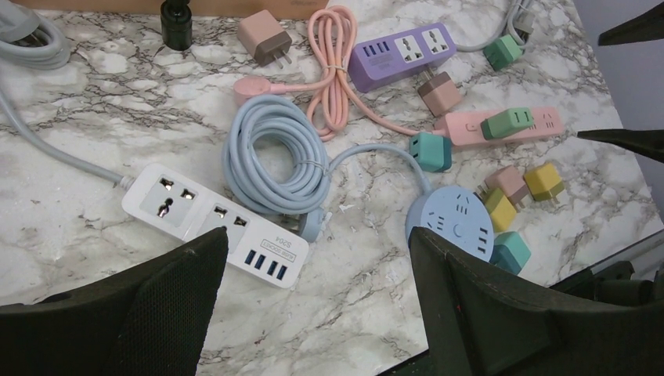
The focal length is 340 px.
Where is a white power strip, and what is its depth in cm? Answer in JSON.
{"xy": [167, 200], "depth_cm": 28.0}
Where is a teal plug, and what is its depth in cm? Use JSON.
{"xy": [430, 145], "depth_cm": 40.8}
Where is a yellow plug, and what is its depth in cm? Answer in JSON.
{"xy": [543, 179], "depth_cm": 47.6}
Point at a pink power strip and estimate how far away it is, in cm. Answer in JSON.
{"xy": [460, 123], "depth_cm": 43.4}
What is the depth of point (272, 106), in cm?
30.5
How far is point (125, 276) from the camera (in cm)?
9.0
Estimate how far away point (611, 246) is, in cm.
54.4
